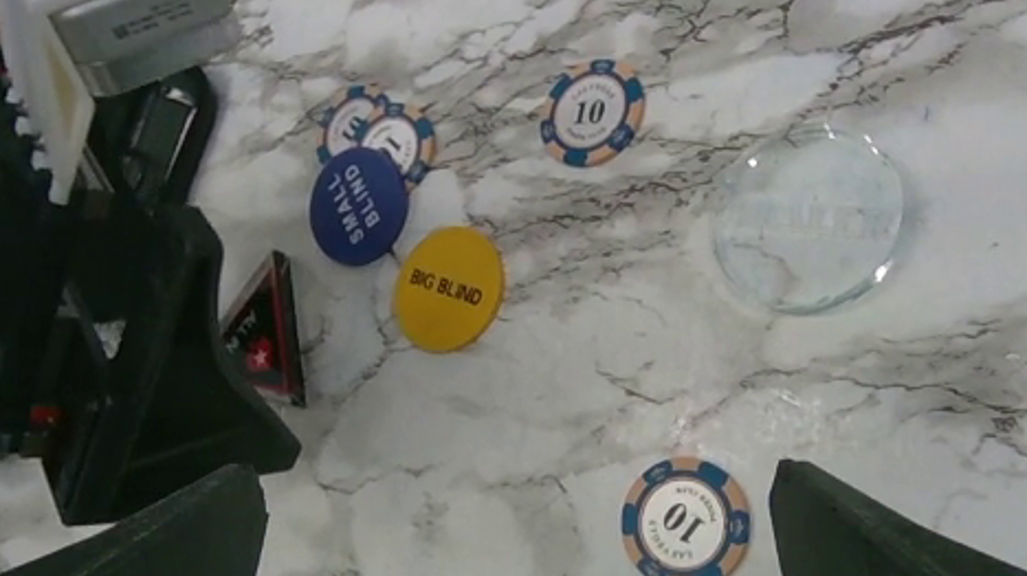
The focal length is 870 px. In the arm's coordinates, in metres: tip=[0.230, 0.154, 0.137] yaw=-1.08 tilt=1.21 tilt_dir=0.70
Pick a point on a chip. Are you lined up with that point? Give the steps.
Chip: pixel (685, 511)
Going straight down, the gripper lands at: (736, 538)
Gap right in the image: about -0.015 m
Gap up in the image: about 0.009 m
Image right, in the arm's axes = (cos(yaw), sin(yaw)) = (cos(-1.08), sin(-1.08)) = (0.471, -0.882)
Image up, in the arm's axes = (-sin(yaw), cos(yaw)) = (0.882, 0.471)
Move = gap right * image right + gap up * image up = -0.015 * (0.471, -0.882) + 0.009 * (0.882, 0.471) = (0.001, 0.017) m
Target = tip + move = (0.230, 0.154) + (0.001, 0.017) = (0.231, 0.171) m
Distance to move = sqrt(0.001^2 + 0.017^2) = 0.017 m
Lined up (within 0.02 m)? 0.017 < 0.02, so yes
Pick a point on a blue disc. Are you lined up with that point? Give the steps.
Blue disc: pixel (361, 192)
Going straight down, the gripper lands at: (736, 538)
Gap right in the image: about -0.139 m
Gap up in the image: about 0.143 m
Image right, in the arm's axes = (cos(yaw), sin(yaw)) = (cos(-1.08), sin(-1.08)) = (0.471, -0.882)
Image up, in the arm's axes = (-sin(yaw), cos(yaw)) = (0.882, 0.471)
Move = gap right * image right + gap up * image up = -0.139 * (0.471, -0.882) + 0.143 * (0.882, 0.471) = (0.061, 0.190) m
Target = tip + move = (0.230, 0.154) + (0.061, 0.190) = (0.291, 0.344) m
Distance to move = sqrt(0.061^2 + 0.190^2) = 0.200 m
Lined up (within 0.02 m)? 0.200 >= 0.02, so no
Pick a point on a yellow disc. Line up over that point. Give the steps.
Yellow disc: pixel (449, 289)
Going straight down, the gripper lands at: (736, 538)
Gap right in the image: about -0.099 m
Gap up in the image: about 0.096 m
Image right, in the arm's axes = (cos(yaw), sin(yaw)) = (cos(-1.08), sin(-1.08)) = (0.471, -0.882)
Image up, in the arm's axes = (-sin(yaw), cos(yaw)) = (0.882, 0.471)
Move = gap right * image right + gap up * image up = -0.099 * (0.471, -0.882) + 0.096 * (0.882, 0.471) = (0.038, 0.133) m
Target = tip + move = (0.230, 0.154) + (0.038, 0.133) = (0.268, 0.287) m
Distance to move = sqrt(0.038^2 + 0.133^2) = 0.138 m
Lined up before moving (within 0.02 m)? 0.138 >= 0.02, so no
